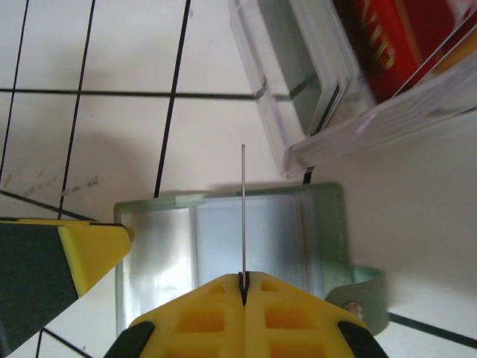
The scene depth at the card holder @ [283, 231] is 0.157 m.
The distance from the fingertips to the red card @ [387, 37] is 0.101 m.
The TCP must translate sideways to align with the card holder @ [283, 231], by 0.022 m to the right.
